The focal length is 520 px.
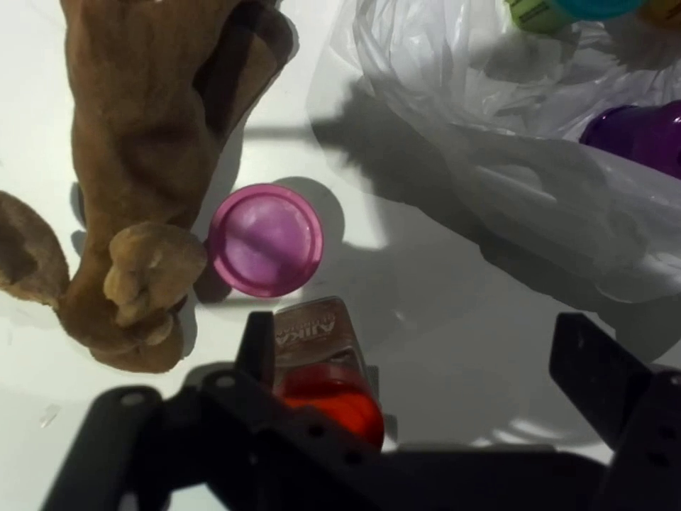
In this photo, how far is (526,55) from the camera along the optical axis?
0.27 m

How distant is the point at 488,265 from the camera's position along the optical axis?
29.7 cm

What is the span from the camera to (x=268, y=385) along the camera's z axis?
0.431ft

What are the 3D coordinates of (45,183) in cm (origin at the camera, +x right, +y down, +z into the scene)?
(-15.3, -3.7, 26.3)

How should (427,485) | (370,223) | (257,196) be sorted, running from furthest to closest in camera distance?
(370,223) → (257,196) → (427,485)

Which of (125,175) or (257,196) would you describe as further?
(257,196)

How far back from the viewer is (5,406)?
0.899 feet

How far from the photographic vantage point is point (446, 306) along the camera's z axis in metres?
0.30

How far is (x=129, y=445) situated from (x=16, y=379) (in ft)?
0.75

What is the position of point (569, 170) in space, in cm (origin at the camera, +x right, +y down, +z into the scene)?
(9.5, -3.5, 22.1)

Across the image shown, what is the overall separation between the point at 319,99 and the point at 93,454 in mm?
218

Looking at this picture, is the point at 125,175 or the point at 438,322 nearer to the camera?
the point at 125,175

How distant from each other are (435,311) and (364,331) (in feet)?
0.14

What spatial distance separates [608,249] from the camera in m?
0.24

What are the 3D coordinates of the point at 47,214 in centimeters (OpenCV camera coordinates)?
(-15.3, -2.1, 26.6)

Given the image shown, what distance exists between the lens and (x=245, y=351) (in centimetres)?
12.9

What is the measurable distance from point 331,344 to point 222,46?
14.1cm

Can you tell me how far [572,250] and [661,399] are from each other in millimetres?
165

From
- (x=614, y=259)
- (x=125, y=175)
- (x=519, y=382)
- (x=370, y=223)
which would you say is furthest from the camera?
(x=519, y=382)

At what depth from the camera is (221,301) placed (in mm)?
284

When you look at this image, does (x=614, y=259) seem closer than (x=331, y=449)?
No

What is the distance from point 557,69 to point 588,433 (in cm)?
21.0

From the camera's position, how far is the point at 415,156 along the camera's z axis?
28.2cm
